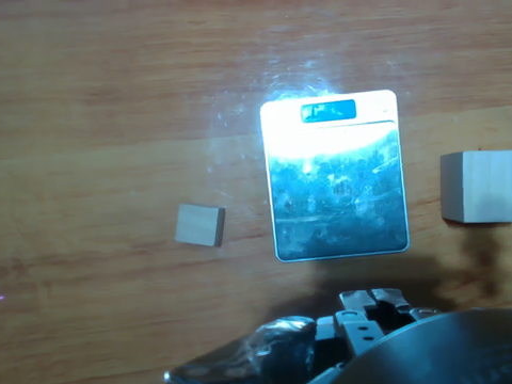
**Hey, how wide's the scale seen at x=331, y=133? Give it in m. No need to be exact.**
0.10 m

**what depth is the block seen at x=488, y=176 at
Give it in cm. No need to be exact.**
34 cm

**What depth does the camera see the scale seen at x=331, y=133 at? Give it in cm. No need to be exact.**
37 cm

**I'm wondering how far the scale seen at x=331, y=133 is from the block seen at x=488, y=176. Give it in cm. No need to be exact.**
12 cm

